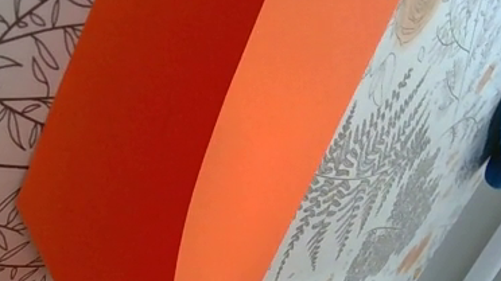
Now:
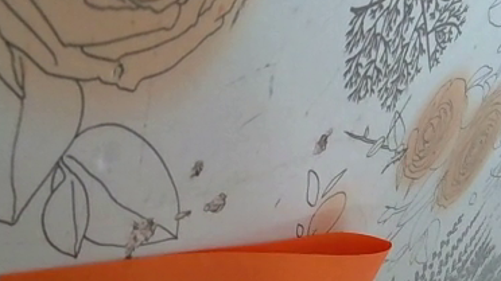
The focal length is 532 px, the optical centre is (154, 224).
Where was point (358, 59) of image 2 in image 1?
out of view
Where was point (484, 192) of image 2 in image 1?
[429, 53]
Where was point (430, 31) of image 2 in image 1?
out of view
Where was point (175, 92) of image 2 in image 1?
out of view
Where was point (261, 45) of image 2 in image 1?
out of view
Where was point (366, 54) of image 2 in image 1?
out of view
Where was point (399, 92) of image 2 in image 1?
out of view
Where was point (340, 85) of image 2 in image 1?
out of view
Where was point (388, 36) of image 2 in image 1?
out of view
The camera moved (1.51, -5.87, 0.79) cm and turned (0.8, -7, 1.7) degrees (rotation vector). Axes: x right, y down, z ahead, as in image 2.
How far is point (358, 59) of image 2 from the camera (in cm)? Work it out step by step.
In image 1: out of view, so can't triangulate
Depth by eye ≈ 8.7 cm
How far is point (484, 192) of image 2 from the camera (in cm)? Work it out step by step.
In image 1: (429, 53)
Lens distortion: small
With the camera's turn undone = (429, 53) rotated by (-0.8, 7, -1.7) degrees = (510, 39)
Parallax in y = 39 - 192 = -153 px
Pixels from centre = 39 - 224 = -185 px
Depth = (focal length * move down - pixels from centre * move ahead) / parallax = (532 * (-5.87) - (-185) * 0.79) / (-153) = (-3122.84 - (-146.15)) / (-153) = -2976.69 / (-153) = 19.5 cm
